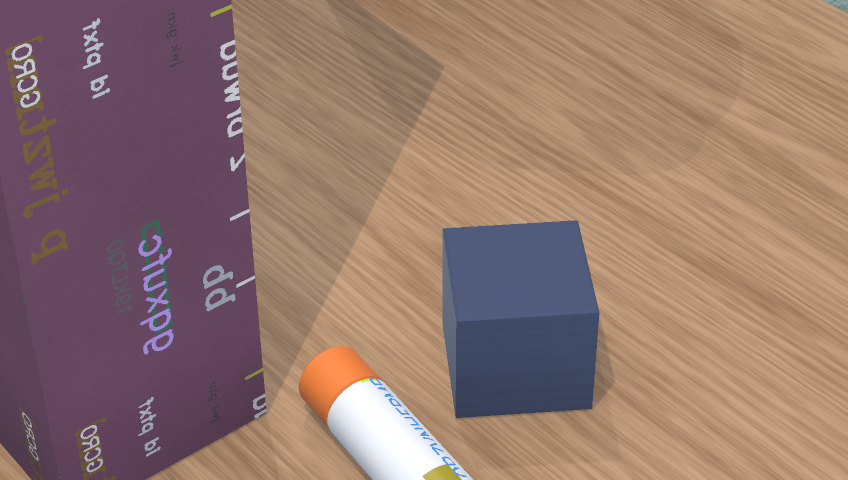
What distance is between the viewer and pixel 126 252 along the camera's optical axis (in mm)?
395

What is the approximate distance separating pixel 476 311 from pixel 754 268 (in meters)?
0.098

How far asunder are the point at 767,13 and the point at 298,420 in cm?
22.4

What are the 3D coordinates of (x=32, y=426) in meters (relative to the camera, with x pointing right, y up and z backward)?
(-0.088, -0.042, -0.418)

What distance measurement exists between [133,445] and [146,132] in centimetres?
8.5

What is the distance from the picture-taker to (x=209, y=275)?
0.415 meters

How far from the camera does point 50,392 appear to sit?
0.402 m

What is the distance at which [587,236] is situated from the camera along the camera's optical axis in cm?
50.5

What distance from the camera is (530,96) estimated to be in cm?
55.4

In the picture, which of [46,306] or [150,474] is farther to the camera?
[150,474]

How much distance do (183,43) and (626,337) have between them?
15.5 centimetres

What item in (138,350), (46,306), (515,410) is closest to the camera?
(46,306)

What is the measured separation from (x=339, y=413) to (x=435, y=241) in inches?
3.22

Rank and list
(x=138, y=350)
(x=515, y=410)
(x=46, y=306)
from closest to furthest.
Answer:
1. (x=46, y=306)
2. (x=138, y=350)
3. (x=515, y=410)

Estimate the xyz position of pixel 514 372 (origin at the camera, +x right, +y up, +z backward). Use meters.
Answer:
(0.022, -0.032, -0.444)

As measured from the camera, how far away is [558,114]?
1.795 feet

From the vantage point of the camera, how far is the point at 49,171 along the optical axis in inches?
14.55

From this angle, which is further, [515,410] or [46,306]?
[515,410]

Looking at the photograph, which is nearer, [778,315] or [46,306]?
[46,306]

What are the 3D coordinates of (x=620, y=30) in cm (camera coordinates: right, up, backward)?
(6.1, 6.5, -58.0)

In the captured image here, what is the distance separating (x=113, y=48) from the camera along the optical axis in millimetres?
364

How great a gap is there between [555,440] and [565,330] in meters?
0.029

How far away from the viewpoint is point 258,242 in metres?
0.504
